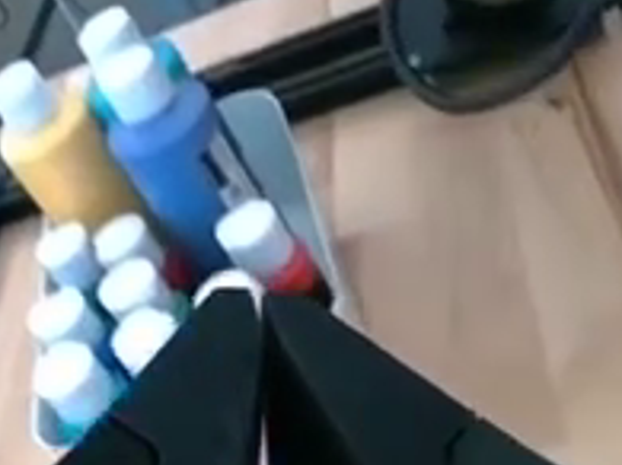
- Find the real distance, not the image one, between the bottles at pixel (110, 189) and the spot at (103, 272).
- About 4.1 centimetres.
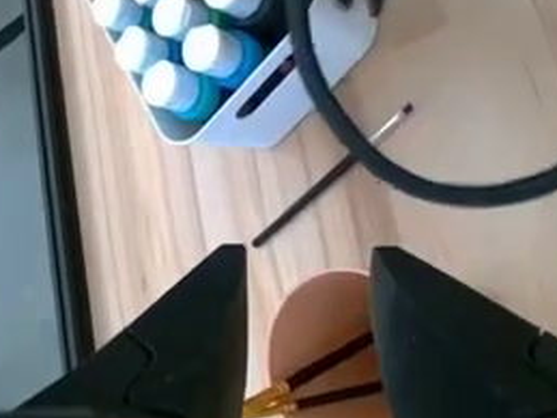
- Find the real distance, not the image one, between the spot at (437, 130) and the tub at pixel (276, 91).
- About 9.6 centimetres.
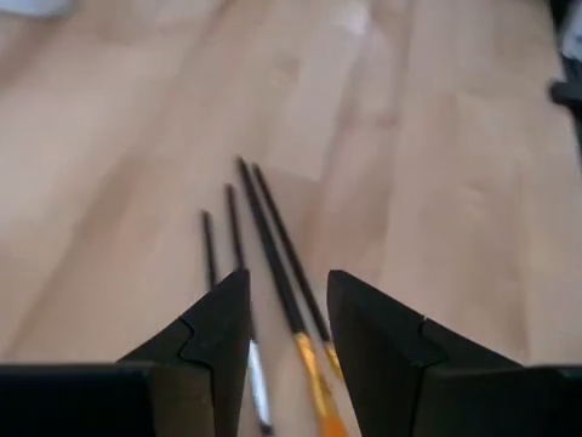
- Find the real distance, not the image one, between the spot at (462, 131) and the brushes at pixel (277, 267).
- About 20.4 centimetres.
